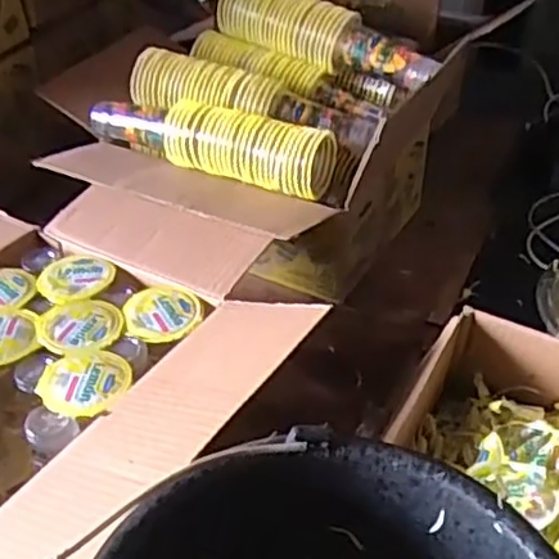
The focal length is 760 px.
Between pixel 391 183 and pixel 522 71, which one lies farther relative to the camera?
pixel 522 71

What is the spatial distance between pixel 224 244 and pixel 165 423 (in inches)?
9.60

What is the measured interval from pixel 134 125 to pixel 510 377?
0.51m

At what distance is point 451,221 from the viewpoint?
101.4 centimetres

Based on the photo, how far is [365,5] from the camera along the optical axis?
1.12 metres

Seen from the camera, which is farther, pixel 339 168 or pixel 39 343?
pixel 339 168

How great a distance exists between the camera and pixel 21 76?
42.73 inches

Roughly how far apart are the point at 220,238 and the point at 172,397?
0.720 ft

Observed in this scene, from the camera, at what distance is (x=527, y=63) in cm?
144.1

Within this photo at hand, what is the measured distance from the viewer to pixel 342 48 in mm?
897

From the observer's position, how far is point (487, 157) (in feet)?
3.69

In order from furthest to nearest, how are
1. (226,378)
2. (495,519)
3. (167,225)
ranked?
(167,225) → (226,378) → (495,519)

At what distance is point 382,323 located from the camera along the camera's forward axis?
0.89 m

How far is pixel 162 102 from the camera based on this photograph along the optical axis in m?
0.90

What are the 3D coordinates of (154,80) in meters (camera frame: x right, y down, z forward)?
(-0.148, -0.236, 0.909)

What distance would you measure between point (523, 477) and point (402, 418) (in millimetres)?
100

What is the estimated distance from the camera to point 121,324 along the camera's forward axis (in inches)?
27.23

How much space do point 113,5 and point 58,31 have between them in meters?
0.11

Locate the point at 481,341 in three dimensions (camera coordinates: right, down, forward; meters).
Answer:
(0.190, 0.058, 0.717)

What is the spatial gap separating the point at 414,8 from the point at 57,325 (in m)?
0.72

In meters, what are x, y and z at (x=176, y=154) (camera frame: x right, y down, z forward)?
(-0.117, -0.141, 0.865)

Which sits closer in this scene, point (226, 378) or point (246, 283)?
point (226, 378)

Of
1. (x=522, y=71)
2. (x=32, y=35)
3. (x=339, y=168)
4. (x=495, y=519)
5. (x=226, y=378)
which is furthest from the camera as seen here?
(x=522, y=71)
